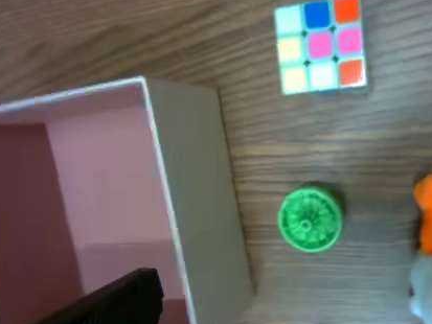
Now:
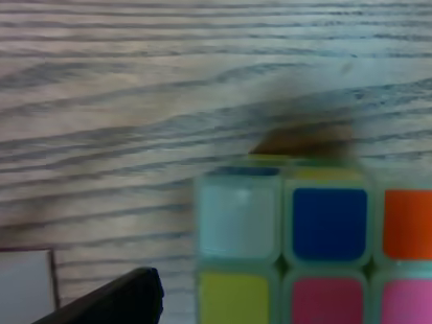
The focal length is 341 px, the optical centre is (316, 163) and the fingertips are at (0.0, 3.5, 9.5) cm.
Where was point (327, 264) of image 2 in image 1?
[318, 29]
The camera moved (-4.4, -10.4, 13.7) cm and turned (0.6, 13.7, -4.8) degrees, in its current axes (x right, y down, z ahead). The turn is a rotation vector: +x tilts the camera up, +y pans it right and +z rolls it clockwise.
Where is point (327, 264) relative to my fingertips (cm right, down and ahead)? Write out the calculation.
Same point in image 1: (318, 29)
Lens distortion: small
With the camera's turn undone = (318, 29) rotated by (-0.6, -13.7, 4.8) degrees = (247, 27)
Disparity in y = 27 - 264 = -237 px
Pixels from centre = 27 - 163 = -136 px
Depth = (focal length * move down - pixels from centre * move ahead) / disparity = (341 * (-10.4) - (-136) * 13.7) / (-237) = (-3546.4 - (-1863.2)) / (-237) = -1683.2 / (-237) = 7.1 cm
Right of the camera = (x - centre x) * depth / focal length = (327 - 316) * 7.1 / 341 = 0.2 cm
Down from the camera = (y - centre y) * depth / focal length = (264 - 163) * 7.1 / 341 = 2.1 cm
From the fingertips = (right, down, depth) - fingertips = (0.2, 2.1, 7.1) - (0.0, 3.5, 9.5) = (0.2, -1.4, -2.4) cm
Would closing now pinch that exact spot? no
